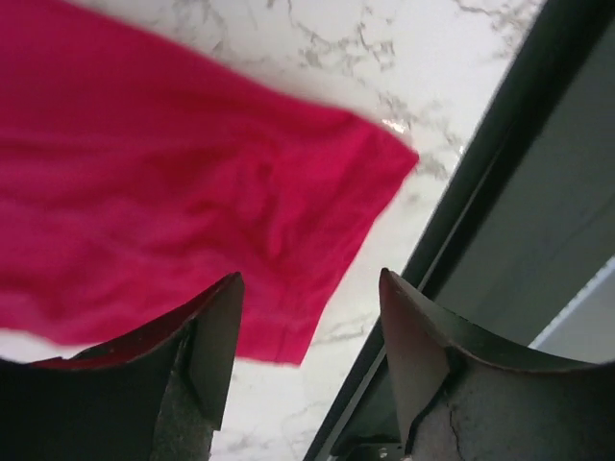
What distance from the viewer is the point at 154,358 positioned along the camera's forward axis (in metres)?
0.068

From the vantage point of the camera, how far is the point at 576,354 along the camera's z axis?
0.346 meters

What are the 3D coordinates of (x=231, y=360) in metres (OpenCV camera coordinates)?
(-0.028, 0.044, 0.127)

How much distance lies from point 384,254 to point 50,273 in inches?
7.53

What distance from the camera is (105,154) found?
0.515 feet

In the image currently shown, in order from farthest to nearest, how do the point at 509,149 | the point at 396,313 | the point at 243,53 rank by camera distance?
1. the point at 509,149
2. the point at 243,53
3. the point at 396,313

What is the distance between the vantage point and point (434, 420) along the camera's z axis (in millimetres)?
81

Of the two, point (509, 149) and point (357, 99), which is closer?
point (357, 99)

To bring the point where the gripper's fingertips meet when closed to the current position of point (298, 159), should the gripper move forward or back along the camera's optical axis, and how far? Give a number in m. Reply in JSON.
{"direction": "forward", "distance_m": 0.029}

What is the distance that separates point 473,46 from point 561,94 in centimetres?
5.8

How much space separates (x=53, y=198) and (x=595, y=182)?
28.8 cm

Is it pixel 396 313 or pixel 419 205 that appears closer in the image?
pixel 396 313

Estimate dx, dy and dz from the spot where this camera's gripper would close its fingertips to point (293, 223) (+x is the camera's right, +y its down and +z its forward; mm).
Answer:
(-9, -23, 49)

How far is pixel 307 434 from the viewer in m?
0.385

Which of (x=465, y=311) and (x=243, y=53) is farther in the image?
(x=465, y=311)

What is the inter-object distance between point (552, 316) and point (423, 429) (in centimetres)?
26.9

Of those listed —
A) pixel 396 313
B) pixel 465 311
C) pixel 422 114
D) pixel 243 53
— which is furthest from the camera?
pixel 465 311

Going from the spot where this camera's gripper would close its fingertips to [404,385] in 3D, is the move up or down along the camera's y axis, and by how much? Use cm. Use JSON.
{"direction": "down", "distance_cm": 2.6}

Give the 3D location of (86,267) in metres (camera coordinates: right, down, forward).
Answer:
(-0.123, 0.019, 0.202)

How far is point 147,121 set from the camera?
0.500 feet

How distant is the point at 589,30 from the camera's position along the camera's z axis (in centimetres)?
17.2

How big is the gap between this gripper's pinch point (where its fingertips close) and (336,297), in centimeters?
11.3

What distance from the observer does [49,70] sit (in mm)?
142

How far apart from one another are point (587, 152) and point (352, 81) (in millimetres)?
141

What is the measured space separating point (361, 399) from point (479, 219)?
0.706ft

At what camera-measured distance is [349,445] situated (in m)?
0.408

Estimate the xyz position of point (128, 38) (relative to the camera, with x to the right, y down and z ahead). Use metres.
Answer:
(-0.070, -0.073, 0.142)
